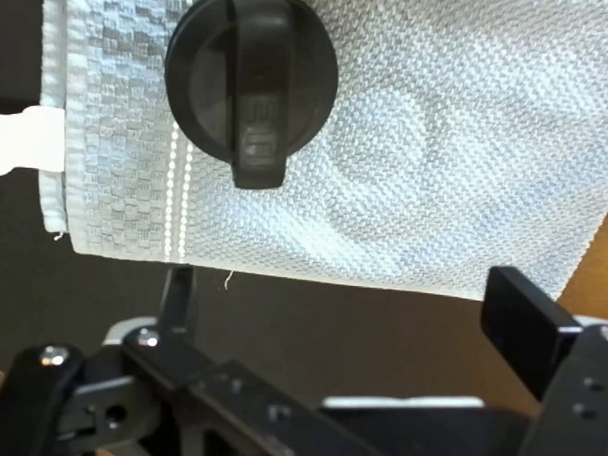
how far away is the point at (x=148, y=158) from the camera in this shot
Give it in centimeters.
27.9 centimeters
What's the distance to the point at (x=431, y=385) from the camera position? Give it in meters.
0.406 meters
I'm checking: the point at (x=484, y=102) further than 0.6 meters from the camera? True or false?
false
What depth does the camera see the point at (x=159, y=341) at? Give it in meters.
0.112 meters
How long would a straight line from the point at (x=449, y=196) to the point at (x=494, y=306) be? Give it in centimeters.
17.2 centimeters
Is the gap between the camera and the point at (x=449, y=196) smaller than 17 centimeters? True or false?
false
